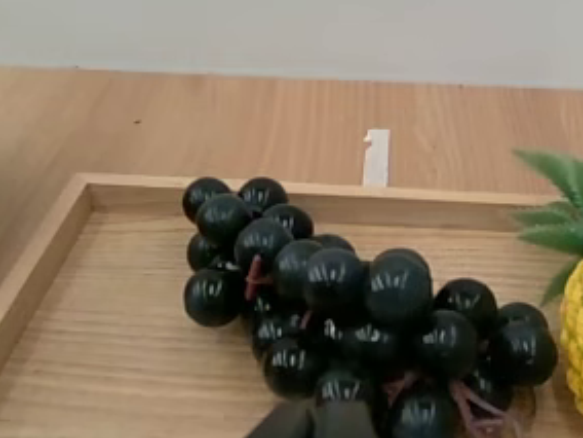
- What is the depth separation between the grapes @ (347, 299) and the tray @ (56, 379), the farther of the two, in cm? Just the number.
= 4.9
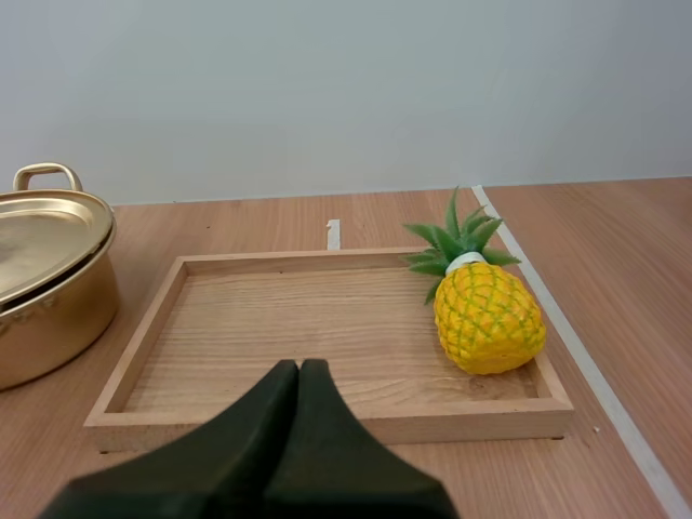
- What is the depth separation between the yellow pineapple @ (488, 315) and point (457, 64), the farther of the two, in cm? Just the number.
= 18.0
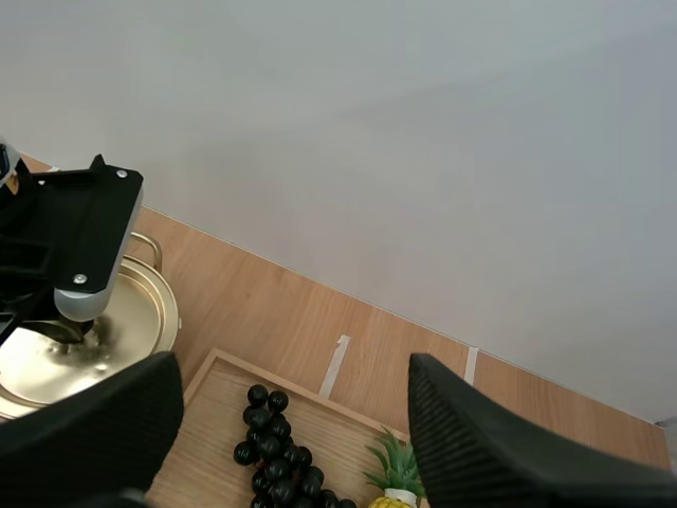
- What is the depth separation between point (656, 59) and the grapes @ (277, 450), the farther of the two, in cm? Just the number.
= 11.1
